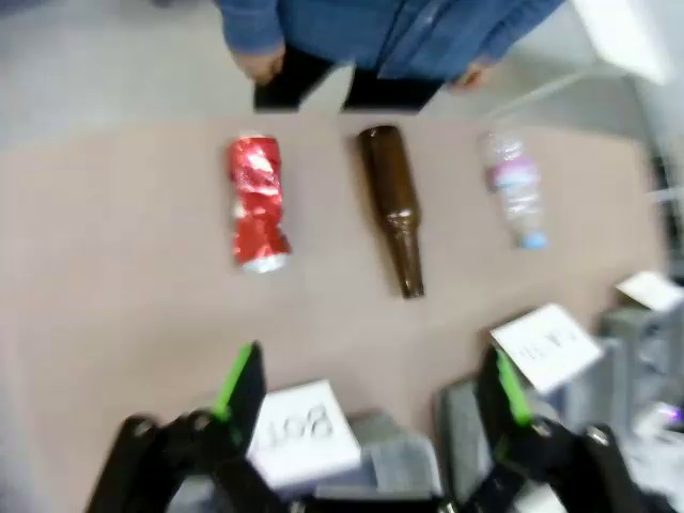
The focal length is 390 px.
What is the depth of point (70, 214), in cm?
33.0
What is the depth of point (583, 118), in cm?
200.1
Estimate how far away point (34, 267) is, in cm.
31.2
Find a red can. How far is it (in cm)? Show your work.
Position in the image: (257, 203)
Opposite edges: (254, 135), (262, 272)
Span in pixels = √((262 − 254)² + (272 − 135)²) = 137 px
Actual span ≈ 13.3 cm
Depth = focal length × actual span / span in pixels = 390 × 13.3 / 137 = 37.9 cm
